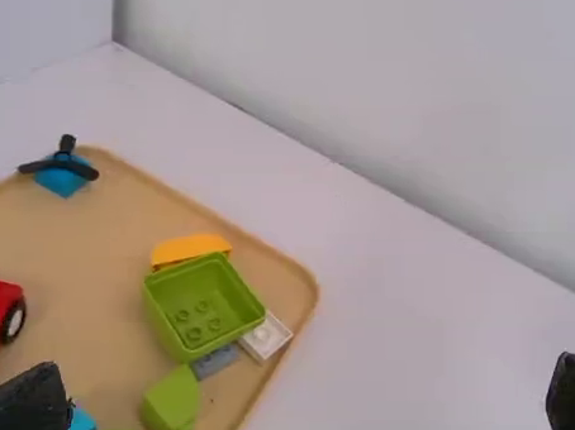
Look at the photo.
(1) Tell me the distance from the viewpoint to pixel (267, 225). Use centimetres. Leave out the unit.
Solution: 46.3
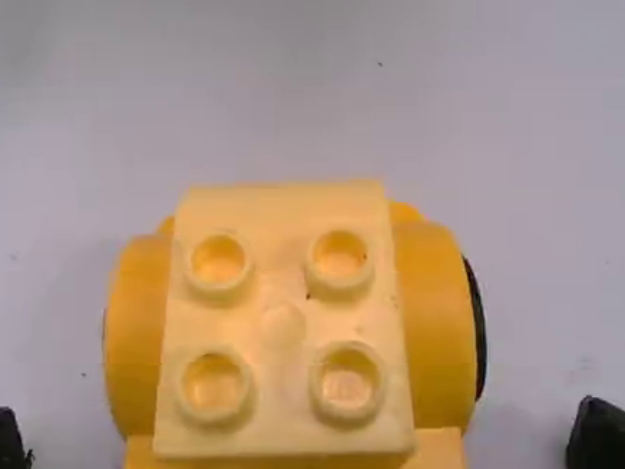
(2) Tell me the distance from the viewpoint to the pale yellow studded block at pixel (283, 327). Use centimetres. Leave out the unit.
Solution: 7.5
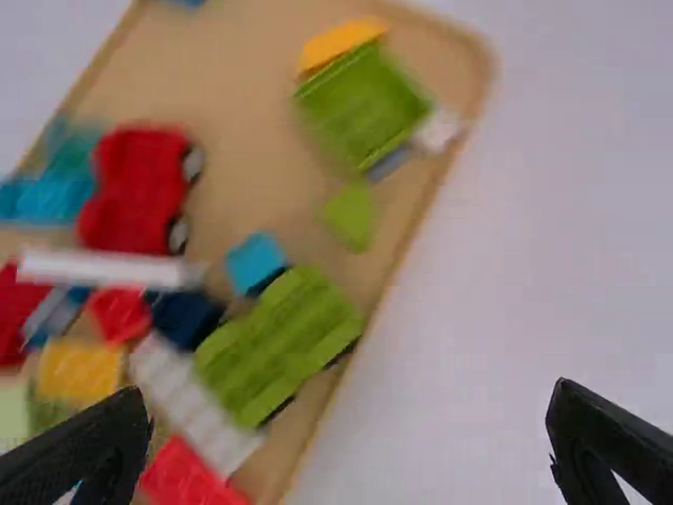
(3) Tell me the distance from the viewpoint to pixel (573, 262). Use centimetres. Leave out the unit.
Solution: 26.8
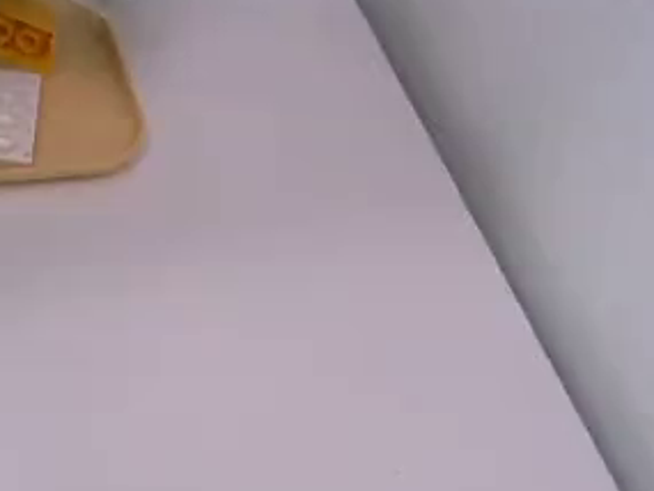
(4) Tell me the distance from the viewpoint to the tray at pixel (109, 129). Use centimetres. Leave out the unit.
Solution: 49.0
